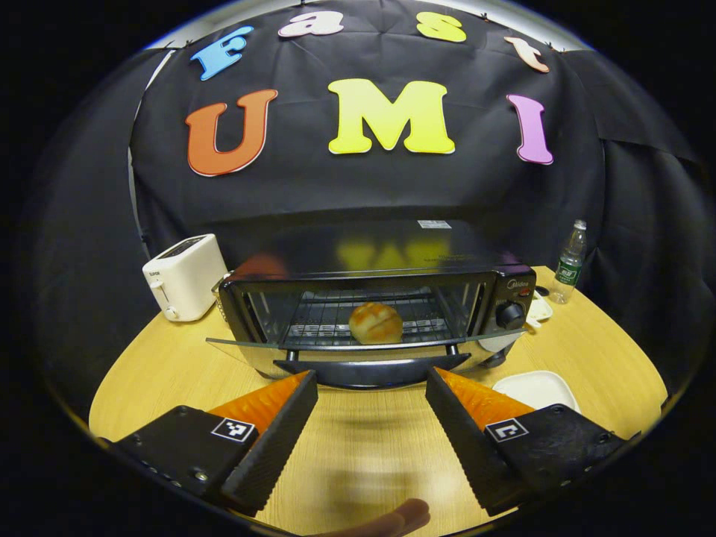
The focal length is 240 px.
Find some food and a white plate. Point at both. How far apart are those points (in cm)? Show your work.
Food: pixel (374, 319), depth ≈ 27.4 cm
White plate: pixel (539, 388), depth ≈ 23.4 cm
Offset across the image ≈ 25.8 cm
Depth offset = 27.4 - 23.4 = 4.0 cm
Straight-line distance = √(offset across the image² + depth offset²) = √(25.8² + 4.0²) = 26.1 cm
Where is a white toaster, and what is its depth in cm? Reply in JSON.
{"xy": [185, 271], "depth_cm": 35.4}
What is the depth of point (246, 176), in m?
0.499
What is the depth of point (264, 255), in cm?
26.4
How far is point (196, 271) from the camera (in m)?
0.392
